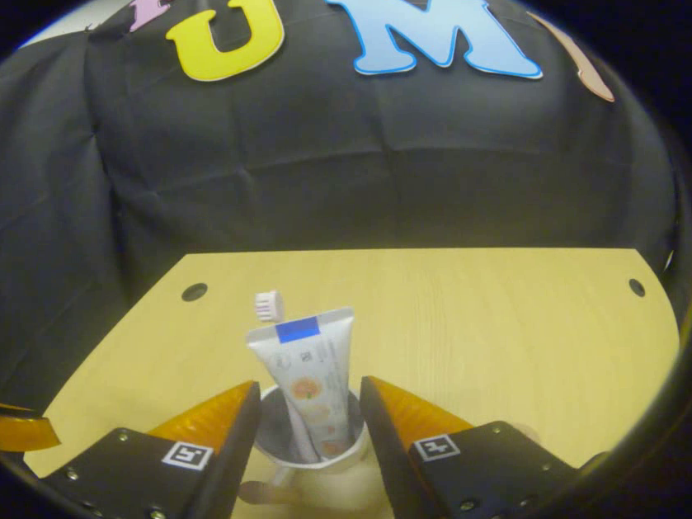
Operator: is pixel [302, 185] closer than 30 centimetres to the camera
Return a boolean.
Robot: False
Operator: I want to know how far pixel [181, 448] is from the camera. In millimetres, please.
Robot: Approximately 55 millimetres.
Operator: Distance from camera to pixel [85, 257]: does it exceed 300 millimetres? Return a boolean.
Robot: True
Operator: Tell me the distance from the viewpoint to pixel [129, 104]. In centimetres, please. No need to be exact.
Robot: Approximately 38 centimetres.
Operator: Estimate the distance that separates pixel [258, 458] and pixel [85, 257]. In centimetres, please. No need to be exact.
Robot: Approximately 79 centimetres.
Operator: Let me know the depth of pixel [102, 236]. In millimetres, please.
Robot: Approximately 495 millimetres.
